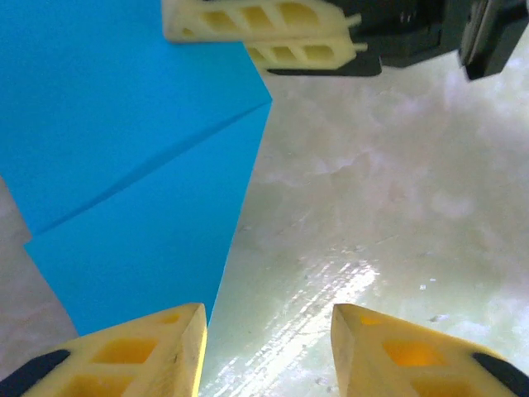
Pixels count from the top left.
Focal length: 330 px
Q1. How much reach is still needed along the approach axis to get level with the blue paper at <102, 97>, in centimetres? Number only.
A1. 5.0

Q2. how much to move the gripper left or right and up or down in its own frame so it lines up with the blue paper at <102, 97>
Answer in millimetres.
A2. 61 to the left; 48 up

